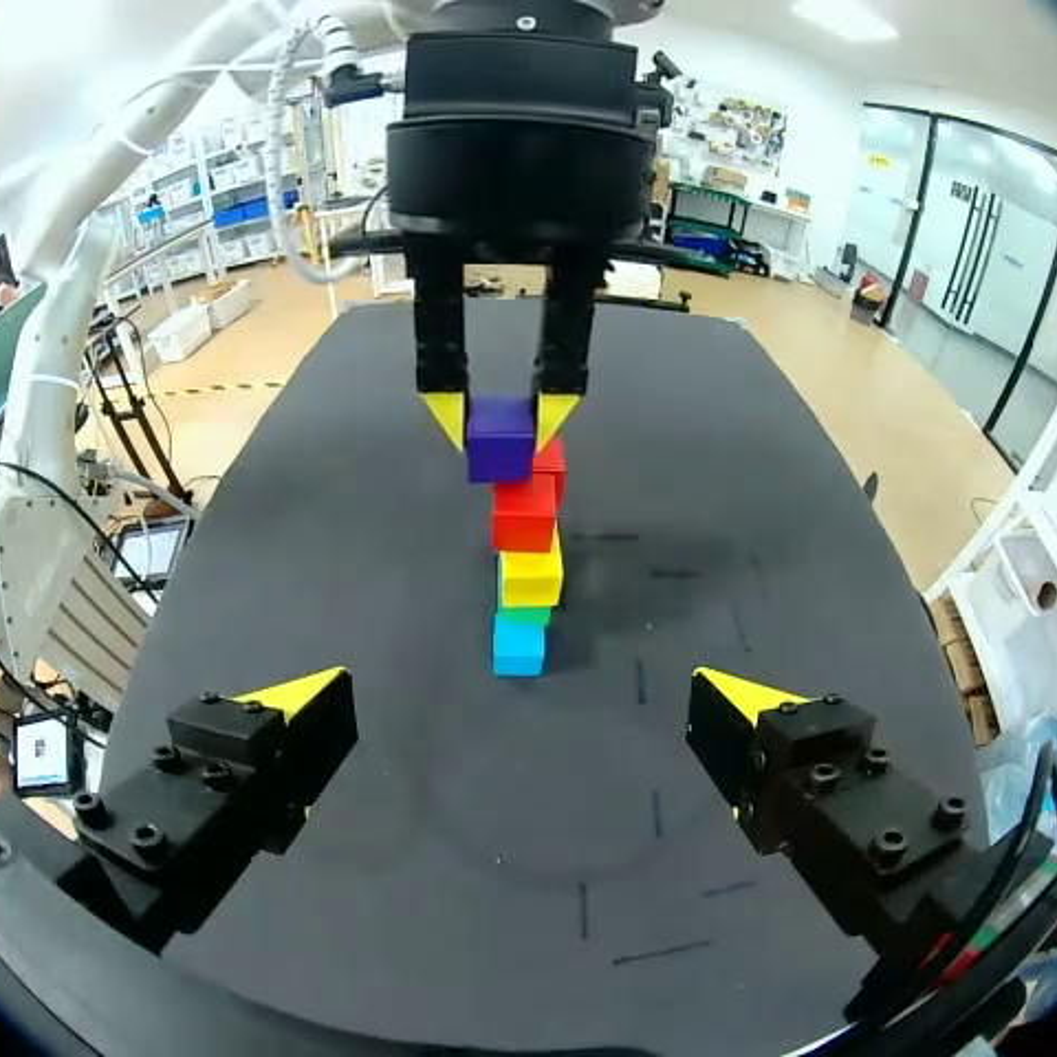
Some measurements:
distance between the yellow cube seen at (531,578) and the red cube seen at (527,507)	37 millimetres
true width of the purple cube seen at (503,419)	29 millimetres
